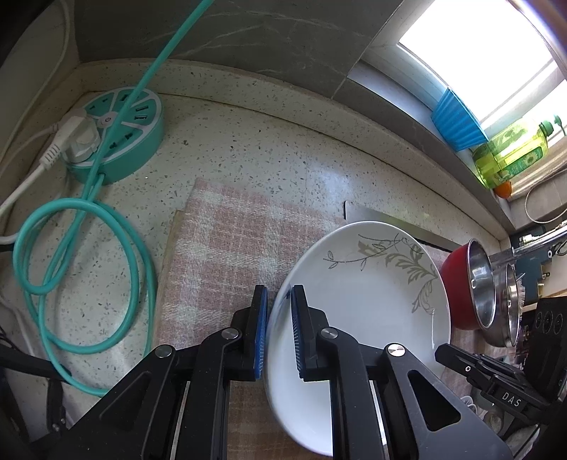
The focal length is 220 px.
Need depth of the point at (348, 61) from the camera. 16.8 cm.
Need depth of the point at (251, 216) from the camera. 15.3 cm.
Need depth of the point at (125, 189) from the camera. 15.5 cm.
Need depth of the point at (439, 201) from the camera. 32.9 cm.
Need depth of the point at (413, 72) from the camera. 23.2 cm.
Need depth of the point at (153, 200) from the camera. 16.2 cm.
